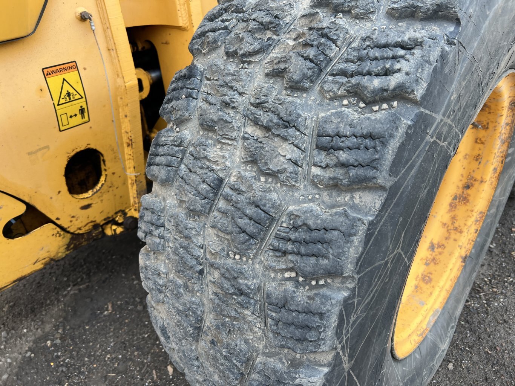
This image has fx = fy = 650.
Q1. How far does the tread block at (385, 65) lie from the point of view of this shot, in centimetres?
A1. Maybe 94.8 cm.

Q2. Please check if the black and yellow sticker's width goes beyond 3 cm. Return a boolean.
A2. True

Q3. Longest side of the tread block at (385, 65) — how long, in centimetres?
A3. I'd put the tread block at (385, 65) at 18.9 cm.

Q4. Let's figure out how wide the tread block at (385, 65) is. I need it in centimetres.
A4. Something like 10.0 cm.

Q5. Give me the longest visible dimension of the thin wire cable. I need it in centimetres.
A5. That's around 29.2 cm.

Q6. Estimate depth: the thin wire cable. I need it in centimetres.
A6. It's about 124.0 cm away.

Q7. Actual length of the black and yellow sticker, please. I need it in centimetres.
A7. Roughly 11.5 cm at its longest.

